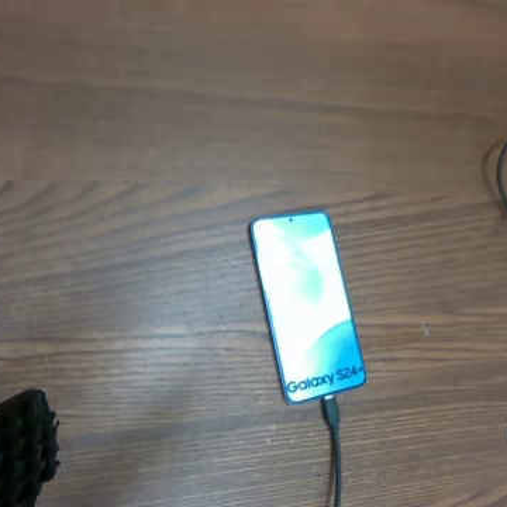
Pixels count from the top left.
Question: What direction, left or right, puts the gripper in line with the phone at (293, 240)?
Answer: right

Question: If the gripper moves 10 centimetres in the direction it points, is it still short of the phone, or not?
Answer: yes

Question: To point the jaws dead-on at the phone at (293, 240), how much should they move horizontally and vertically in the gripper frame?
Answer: 1.7 centimetres to the right, 9.2 centimetres down

